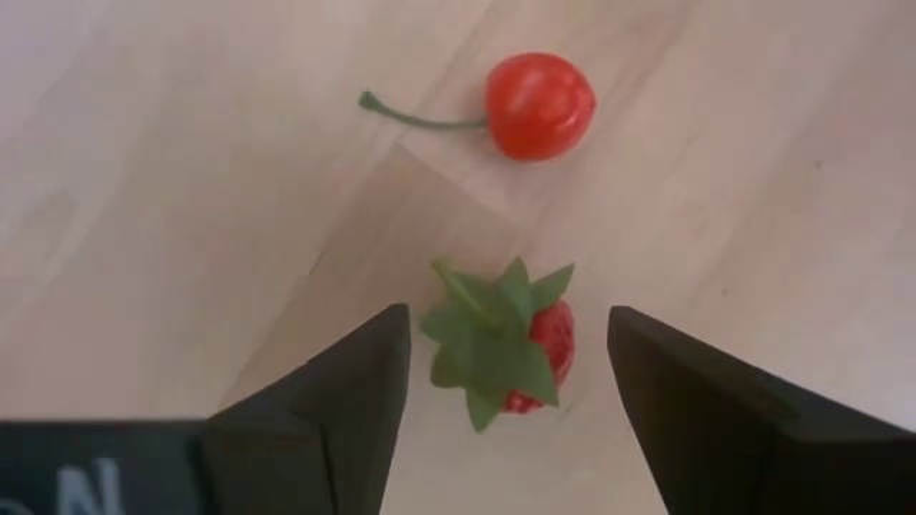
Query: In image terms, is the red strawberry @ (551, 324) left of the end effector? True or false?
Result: false
